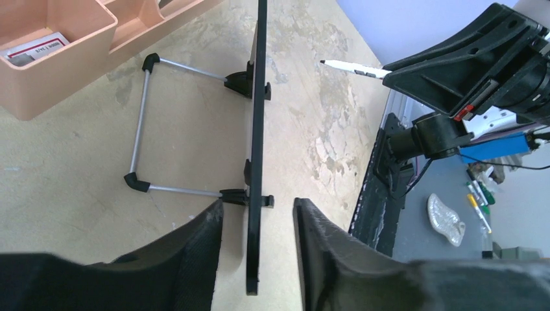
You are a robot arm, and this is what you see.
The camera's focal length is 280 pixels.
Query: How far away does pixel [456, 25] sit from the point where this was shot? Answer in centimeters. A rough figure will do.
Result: 65cm
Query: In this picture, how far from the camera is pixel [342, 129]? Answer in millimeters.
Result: 534mm
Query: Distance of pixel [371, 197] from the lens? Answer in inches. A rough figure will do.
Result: 21in
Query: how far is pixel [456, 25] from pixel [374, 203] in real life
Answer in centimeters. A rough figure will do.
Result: 48cm
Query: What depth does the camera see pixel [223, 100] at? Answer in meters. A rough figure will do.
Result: 0.38m
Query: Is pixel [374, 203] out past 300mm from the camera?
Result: yes
